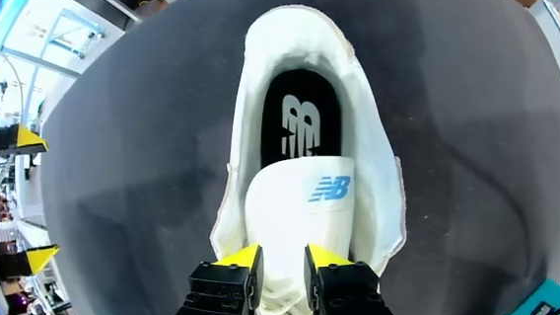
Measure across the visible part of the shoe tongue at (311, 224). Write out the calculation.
True size: about 6.0 cm
Opposite edges: (246, 228), (351, 223)
Size in pixels = sqrt((351 - 246)^2 + (228 - 223)^2) = 105 px
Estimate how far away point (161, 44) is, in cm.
23.3
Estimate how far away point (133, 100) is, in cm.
23.6
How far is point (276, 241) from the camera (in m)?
0.109
